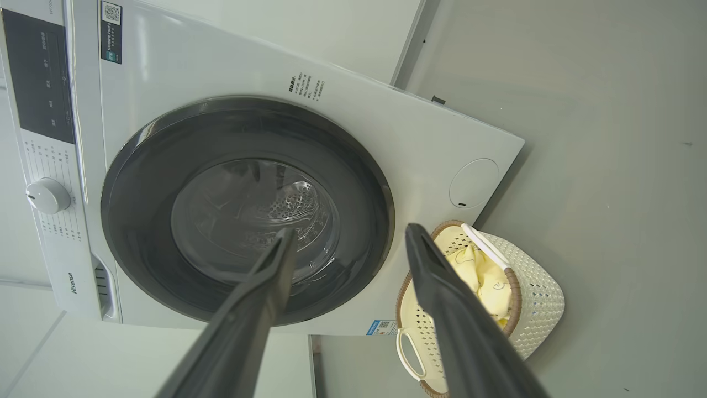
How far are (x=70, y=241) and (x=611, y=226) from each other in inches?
32.84

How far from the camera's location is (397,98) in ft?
1.387

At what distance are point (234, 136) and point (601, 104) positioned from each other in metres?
0.573

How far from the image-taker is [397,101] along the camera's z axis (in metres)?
0.426

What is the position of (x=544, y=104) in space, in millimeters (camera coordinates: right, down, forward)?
(377, -183, 532)

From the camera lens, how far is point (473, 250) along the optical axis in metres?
0.532

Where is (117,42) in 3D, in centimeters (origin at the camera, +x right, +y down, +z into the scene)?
(-27.7, -18.5, 31.5)

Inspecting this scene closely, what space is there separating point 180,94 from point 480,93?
66.9 centimetres

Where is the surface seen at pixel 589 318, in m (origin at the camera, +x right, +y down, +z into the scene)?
(0.350, 0.177, 0.397)

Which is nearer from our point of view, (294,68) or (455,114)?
(294,68)

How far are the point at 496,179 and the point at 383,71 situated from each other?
2.104ft

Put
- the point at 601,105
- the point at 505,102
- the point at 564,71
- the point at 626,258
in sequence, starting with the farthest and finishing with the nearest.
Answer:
the point at 505,102
the point at 564,71
the point at 601,105
the point at 626,258

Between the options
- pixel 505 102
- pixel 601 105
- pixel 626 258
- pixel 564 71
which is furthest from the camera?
pixel 505 102

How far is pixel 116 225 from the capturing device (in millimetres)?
414

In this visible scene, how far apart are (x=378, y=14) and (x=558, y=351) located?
3.327 ft

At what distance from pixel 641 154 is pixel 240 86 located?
56.6 cm

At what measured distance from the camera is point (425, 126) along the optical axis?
457mm

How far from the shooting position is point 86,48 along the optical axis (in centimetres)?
31.2

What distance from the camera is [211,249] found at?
0.526 meters

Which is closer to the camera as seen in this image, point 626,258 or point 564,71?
point 626,258

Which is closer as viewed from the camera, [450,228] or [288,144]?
[288,144]

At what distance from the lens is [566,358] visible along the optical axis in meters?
0.414

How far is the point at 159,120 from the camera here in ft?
1.177
